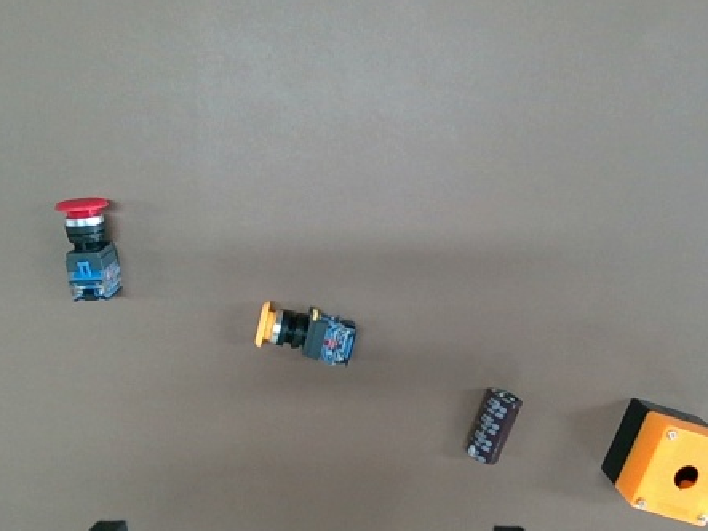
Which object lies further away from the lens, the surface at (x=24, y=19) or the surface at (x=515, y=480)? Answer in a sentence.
Of the surface at (x=24, y=19) and the surface at (x=515, y=480), the camera is farther from the surface at (x=515, y=480).
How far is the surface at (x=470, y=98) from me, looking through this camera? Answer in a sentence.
The surface at (x=470, y=98) is at a depth of 19.9 in.
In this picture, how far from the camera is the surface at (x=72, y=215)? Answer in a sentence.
The surface at (x=72, y=215) is at a depth of 18.7 in.
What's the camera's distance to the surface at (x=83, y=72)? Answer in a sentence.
In camera coordinates, the surface at (x=83, y=72) has a depth of 19.4 in.
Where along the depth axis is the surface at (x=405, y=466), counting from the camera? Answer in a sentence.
The distance from the camera to the surface at (x=405, y=466) is 21.9 in.
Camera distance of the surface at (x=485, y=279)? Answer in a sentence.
The range from the camera to the surface at (x=485, y=279) is 20.8 in.
